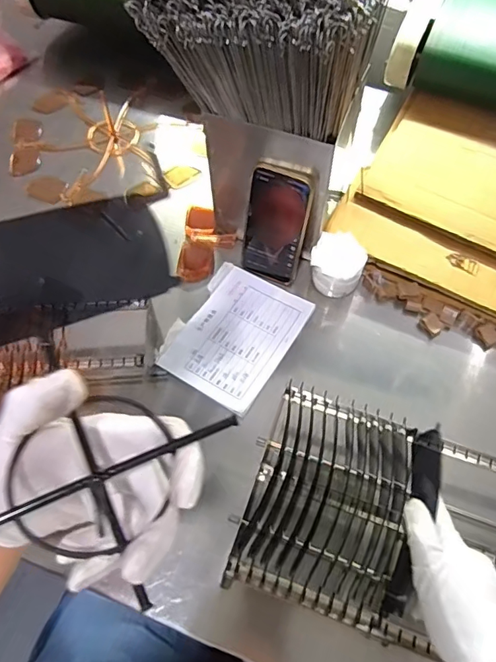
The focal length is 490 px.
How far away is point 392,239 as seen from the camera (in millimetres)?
650

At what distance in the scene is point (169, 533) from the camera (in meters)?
0.280

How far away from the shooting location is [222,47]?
430 millimetres

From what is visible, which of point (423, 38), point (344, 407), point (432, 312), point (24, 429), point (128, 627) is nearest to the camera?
point (24, 429)

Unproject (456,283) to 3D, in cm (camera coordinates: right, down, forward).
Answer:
(27.0, -6.2, 61.6)

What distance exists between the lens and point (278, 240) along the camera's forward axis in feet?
1.996

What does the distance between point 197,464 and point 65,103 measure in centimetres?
81.2

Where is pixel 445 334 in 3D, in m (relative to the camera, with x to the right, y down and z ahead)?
(0.257, 0.004, 0.620)

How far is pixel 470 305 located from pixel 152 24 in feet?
1.565

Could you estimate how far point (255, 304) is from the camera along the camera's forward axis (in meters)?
0.637

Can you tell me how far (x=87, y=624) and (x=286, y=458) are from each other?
249 mm

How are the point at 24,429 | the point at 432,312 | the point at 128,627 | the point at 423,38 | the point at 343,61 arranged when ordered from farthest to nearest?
the point at 423,38 → the point at 432,312 → the point at 128,627 → the point at 343,61 → the point at 24,429

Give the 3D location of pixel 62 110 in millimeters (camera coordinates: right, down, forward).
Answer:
(-324, -387, 856)

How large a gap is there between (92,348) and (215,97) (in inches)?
12.78

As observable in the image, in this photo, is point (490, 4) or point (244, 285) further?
point (490, 4)

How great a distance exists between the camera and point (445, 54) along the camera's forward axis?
2.342 ft

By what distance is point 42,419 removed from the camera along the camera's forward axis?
249 millimetres

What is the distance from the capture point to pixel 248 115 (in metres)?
0.504

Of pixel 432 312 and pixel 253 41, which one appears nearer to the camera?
pixel 253 41

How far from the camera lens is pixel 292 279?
64.8 centimetres

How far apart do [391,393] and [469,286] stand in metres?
0.178

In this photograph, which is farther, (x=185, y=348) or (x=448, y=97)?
(x=448, y=97)

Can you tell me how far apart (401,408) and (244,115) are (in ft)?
1.230
